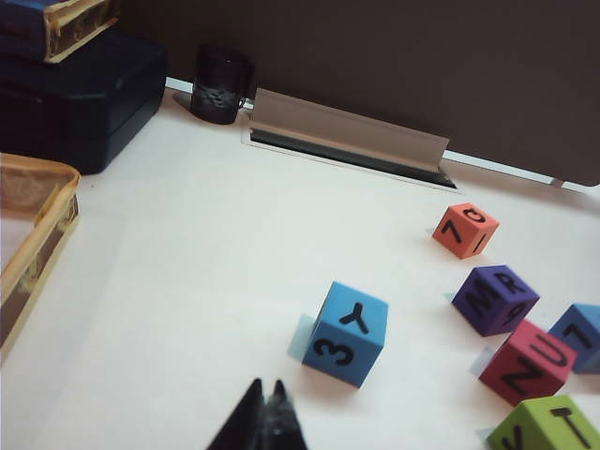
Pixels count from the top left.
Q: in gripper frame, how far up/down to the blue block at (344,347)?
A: down: 15.5 cm
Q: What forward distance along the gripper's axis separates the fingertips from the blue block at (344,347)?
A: approximately 17.1 cm
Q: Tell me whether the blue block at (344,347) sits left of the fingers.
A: no
